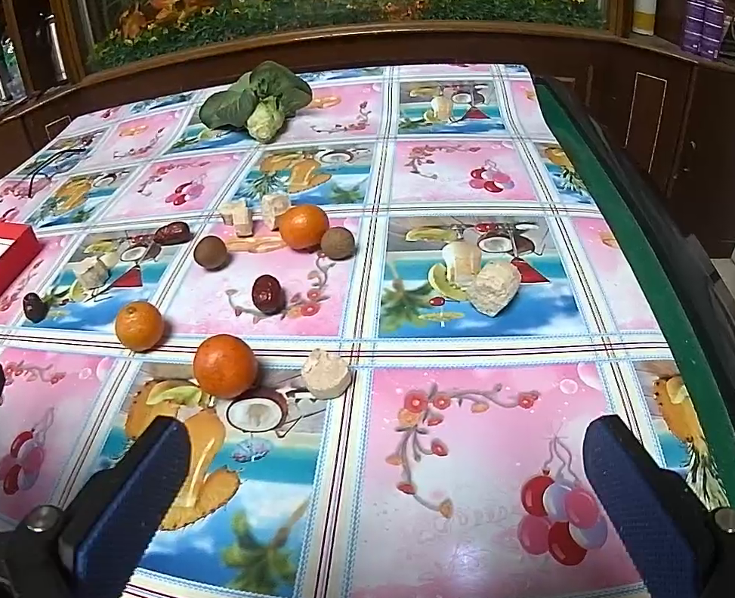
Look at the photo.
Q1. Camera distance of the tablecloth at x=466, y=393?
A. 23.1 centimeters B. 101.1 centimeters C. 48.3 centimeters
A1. A

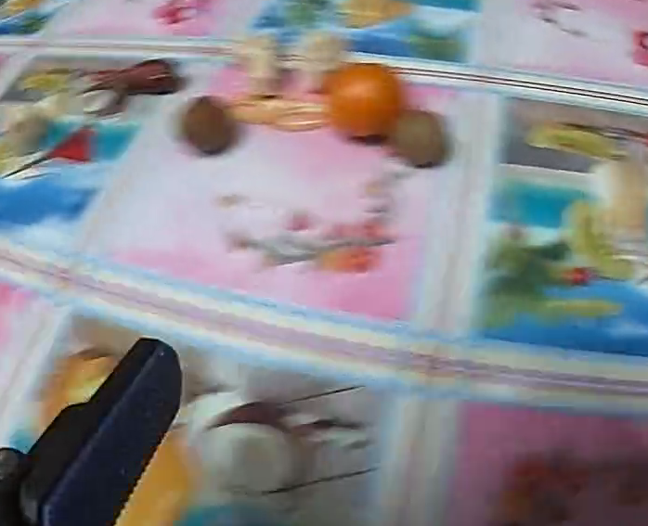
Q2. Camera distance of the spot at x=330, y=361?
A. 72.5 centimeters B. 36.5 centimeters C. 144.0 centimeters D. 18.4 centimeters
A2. D

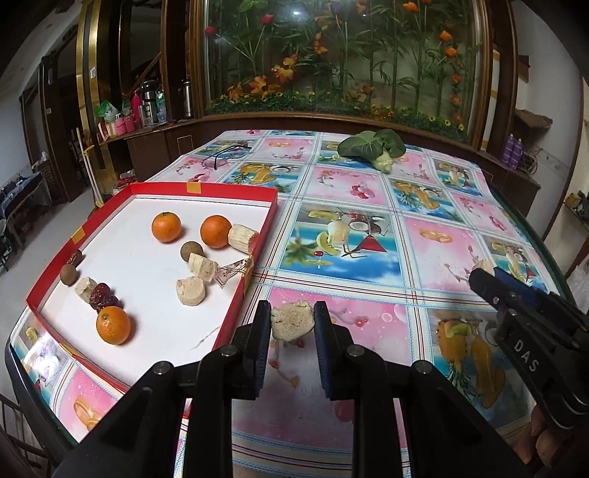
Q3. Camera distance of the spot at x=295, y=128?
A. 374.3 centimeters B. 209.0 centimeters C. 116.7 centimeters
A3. C

